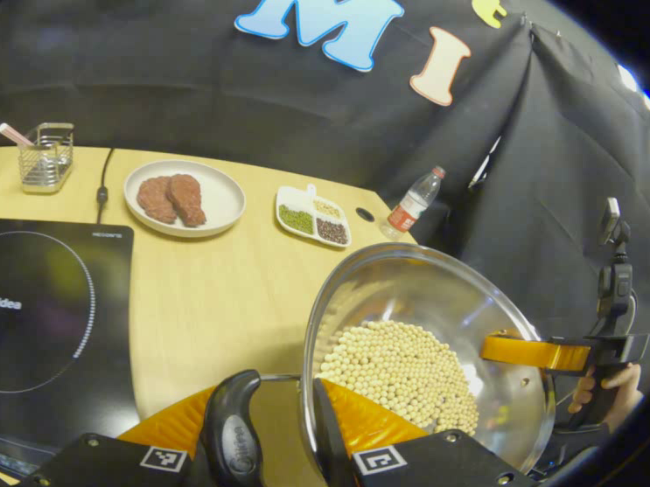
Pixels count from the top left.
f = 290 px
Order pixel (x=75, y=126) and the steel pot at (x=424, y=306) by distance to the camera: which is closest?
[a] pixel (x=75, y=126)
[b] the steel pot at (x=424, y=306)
b
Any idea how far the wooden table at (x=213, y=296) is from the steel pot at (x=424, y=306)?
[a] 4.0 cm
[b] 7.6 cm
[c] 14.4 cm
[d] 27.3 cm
d
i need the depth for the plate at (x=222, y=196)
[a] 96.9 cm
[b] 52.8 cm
b
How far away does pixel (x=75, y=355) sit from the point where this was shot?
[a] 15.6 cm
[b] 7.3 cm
a
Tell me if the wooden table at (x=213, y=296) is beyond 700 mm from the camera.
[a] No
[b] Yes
a
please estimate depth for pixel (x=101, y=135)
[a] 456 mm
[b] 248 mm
a
